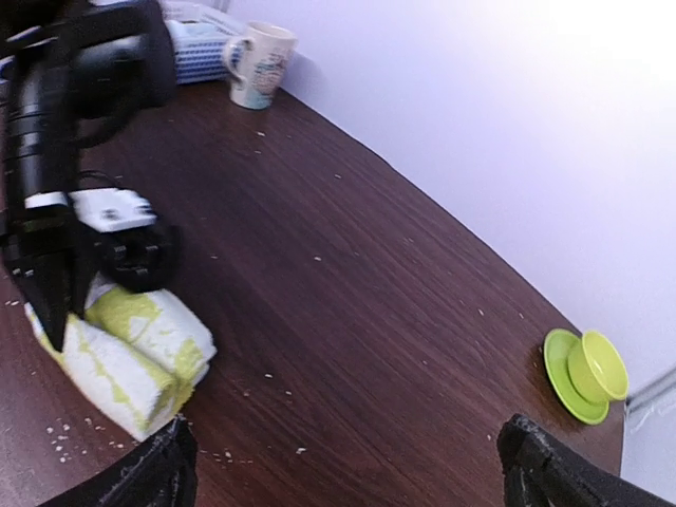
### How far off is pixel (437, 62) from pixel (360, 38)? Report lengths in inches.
6.0 inches.

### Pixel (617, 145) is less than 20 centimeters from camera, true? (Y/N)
N.

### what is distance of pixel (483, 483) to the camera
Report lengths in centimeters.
27.2 centimeters.

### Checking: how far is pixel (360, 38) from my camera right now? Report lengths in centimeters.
55.4 centimeters.

